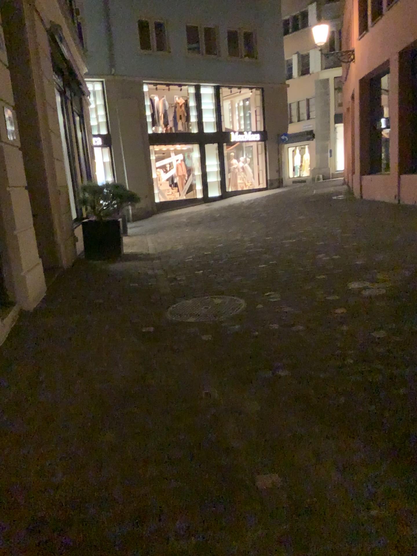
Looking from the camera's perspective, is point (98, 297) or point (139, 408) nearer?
point (139, 408)

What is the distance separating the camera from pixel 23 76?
14.2 feet

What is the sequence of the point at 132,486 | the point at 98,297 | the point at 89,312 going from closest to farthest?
the point at 132,486 → the point at 89,312 → the point at 98,297

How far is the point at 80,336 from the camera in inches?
134

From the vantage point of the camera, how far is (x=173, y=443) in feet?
6.81

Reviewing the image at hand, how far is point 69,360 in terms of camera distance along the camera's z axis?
117 inches

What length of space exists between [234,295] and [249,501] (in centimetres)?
256

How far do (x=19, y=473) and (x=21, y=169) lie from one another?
3042mm

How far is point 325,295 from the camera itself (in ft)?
12.4

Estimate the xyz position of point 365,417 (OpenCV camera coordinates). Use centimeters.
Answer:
(71, 66, 209)

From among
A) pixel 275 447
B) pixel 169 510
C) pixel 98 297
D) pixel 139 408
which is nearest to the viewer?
pixel 169 510

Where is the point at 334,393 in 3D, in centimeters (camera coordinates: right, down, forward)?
(64, 61, 231)

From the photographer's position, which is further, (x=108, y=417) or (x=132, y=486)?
(x=108, y=417)

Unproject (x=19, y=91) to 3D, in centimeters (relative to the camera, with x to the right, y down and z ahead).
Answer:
(-172, -165, 422)

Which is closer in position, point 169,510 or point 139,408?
point 169,510

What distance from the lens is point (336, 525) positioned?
1.56m

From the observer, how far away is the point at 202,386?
2.57 meters

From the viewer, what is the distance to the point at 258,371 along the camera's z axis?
2668 mm

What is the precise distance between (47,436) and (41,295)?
2.43 metres

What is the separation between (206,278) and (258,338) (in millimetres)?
1812

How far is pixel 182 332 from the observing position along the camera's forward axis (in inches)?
135

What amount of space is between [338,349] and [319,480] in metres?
1.15

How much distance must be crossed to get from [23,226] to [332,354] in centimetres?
291
